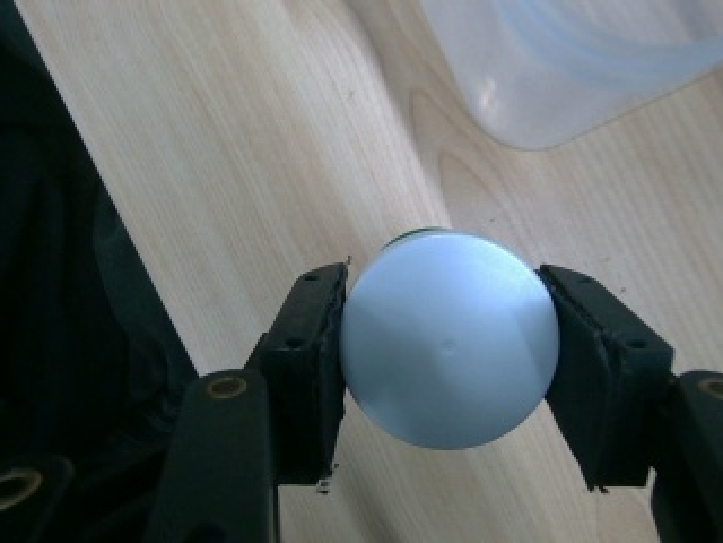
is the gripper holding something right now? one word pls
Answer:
Yes
How far into the scene is the spot at (446, 338), counting from the camera?
Answer:
I'd estimate 8.2 centimeters.
What's the z-distance of pixel (389, 234) from the camera?
Answer:
I'd say 20.4 centimeters.
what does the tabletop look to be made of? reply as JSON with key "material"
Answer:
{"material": "wood or wood-look laminate"}
Estimate depth: pixel (629, 358).
Answer:
The camera is 6.6 centimeters from pixel (629, 358).
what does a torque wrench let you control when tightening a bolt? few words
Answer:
How much torque is applied
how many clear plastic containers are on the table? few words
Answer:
Just one
